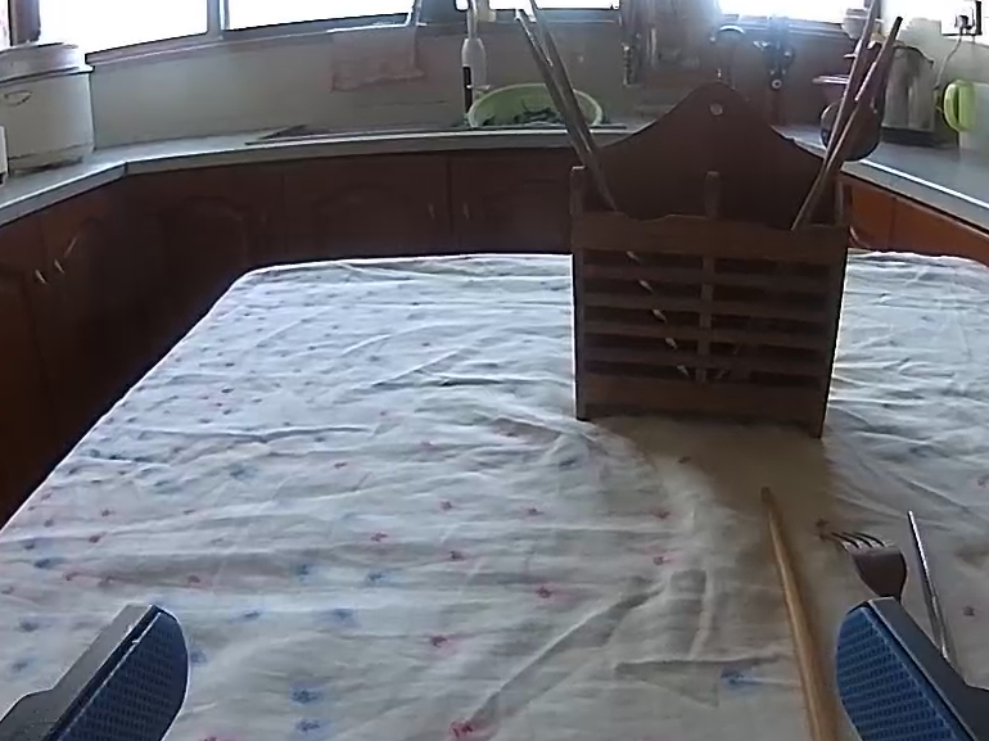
Q1. Can you estimate how wide the slatted holder actually is? Reply in plain English.
A1. Around 14.4 cm, I'd say.

Q2. whats closer to the camera the rice cooker at pixel (39, 90) or the slatted holder
Reply in plain English.
A2. The slatted holder.

